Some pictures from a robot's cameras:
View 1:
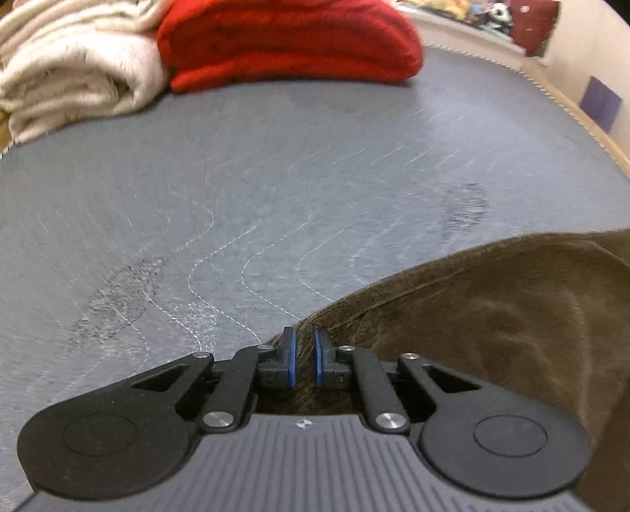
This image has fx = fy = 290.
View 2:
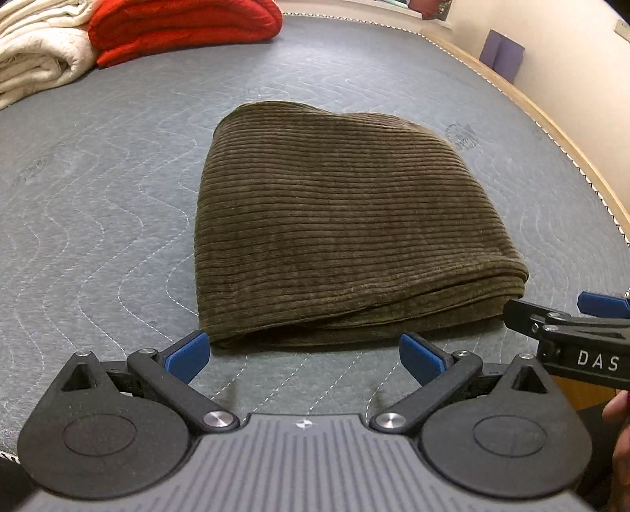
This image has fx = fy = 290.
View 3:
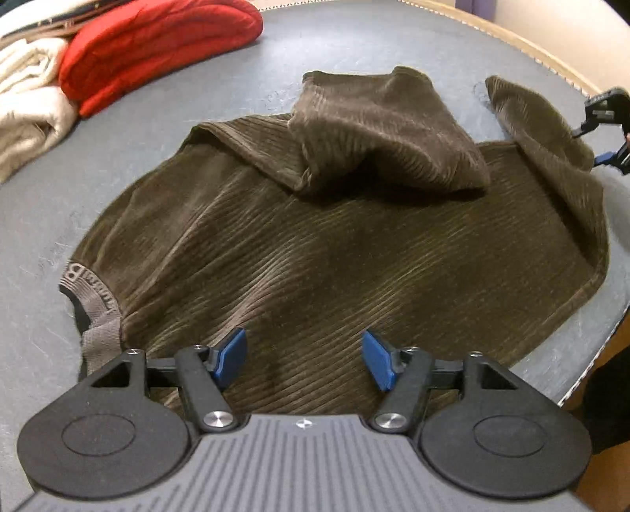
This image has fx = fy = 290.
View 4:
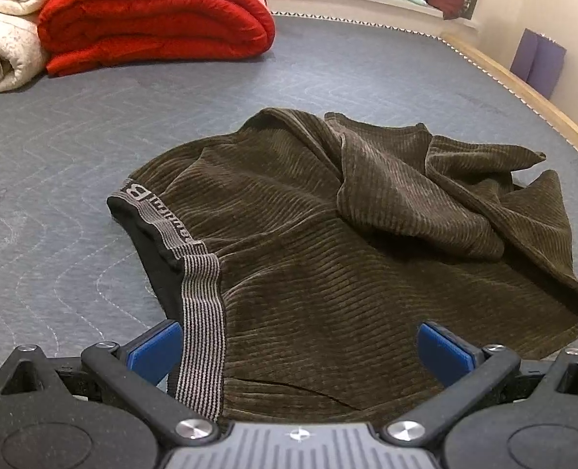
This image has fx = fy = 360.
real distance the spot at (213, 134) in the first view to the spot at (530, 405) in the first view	18.7 inches
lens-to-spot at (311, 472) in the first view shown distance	1.7 inches
